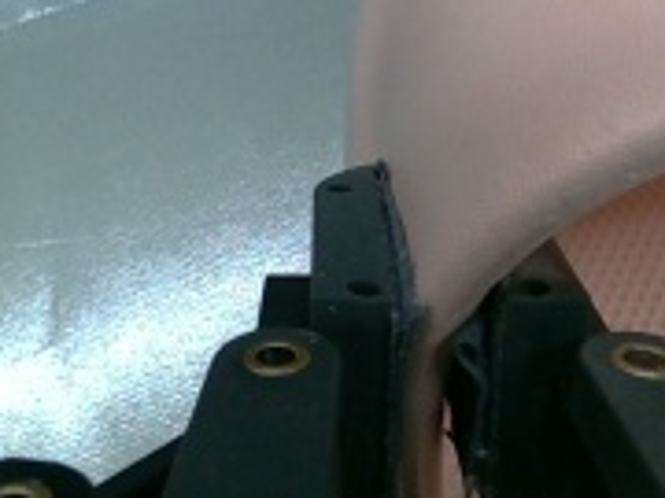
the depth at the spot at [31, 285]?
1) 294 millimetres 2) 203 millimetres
2
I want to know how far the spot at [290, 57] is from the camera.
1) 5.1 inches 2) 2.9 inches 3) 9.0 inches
3
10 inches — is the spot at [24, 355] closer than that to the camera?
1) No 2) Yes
2
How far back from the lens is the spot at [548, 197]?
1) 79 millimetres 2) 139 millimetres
1
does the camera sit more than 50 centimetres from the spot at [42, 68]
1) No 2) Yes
1
